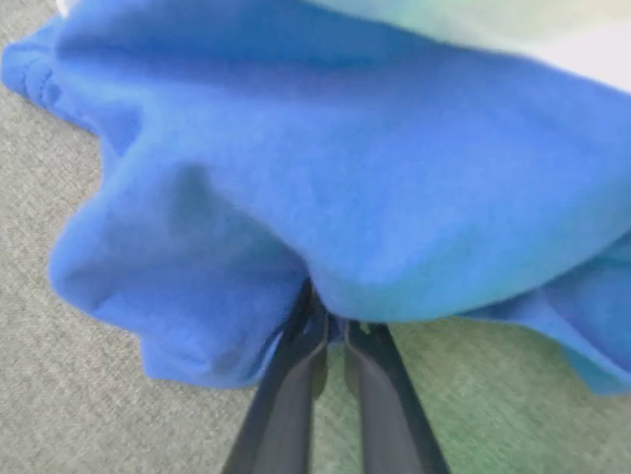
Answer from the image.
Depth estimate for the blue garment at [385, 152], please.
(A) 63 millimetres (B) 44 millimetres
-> A
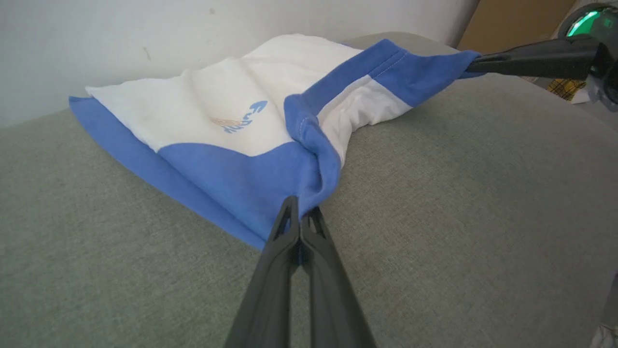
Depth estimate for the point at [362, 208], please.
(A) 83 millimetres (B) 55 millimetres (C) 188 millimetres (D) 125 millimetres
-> C
